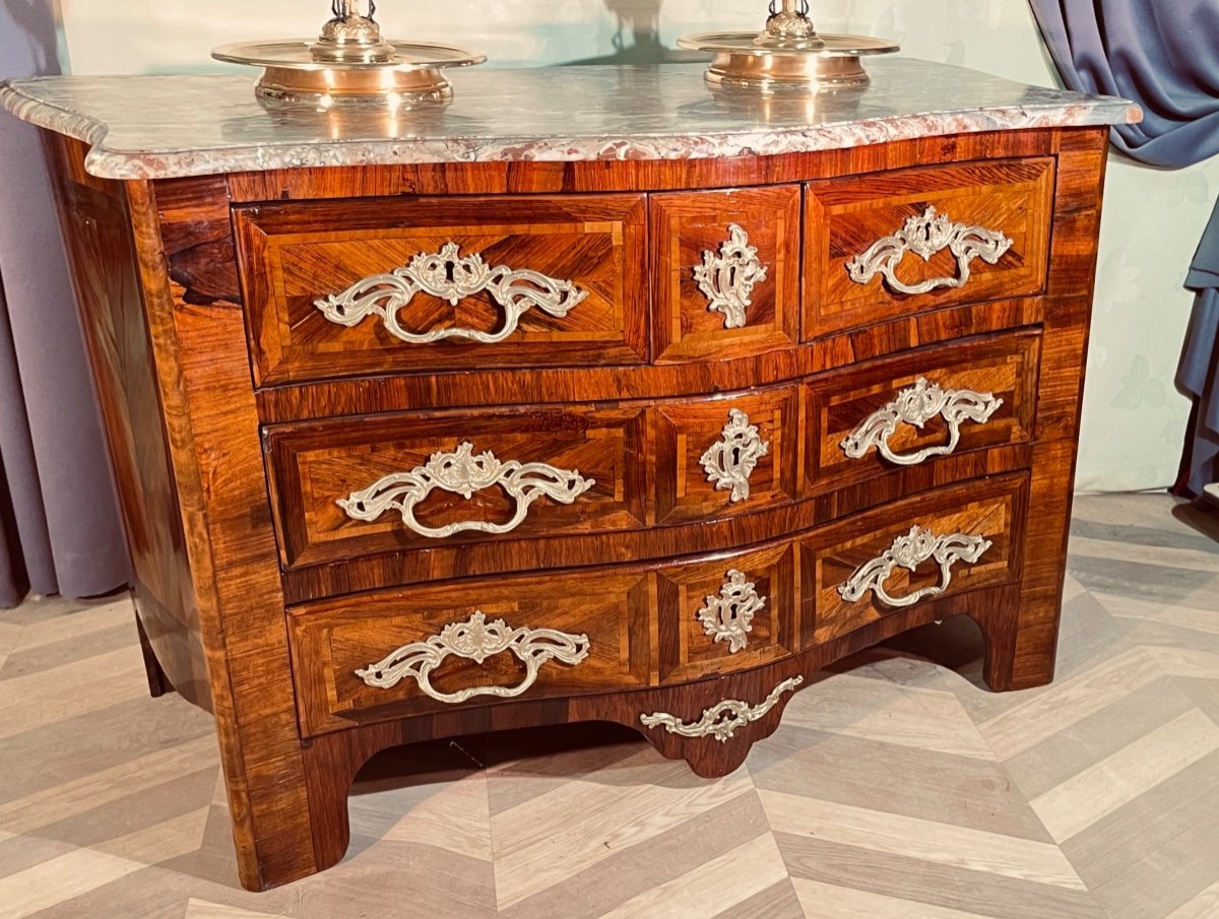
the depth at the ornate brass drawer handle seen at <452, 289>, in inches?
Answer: 85.8 inches
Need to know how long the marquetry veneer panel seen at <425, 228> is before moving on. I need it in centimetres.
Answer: 46.4 centimetres
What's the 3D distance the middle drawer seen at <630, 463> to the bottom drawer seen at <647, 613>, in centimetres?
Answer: 21.0 centimetres
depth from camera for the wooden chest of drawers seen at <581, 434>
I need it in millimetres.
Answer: 2284 millimetres
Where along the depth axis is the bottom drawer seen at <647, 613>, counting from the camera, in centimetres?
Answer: 239.2 centimetres
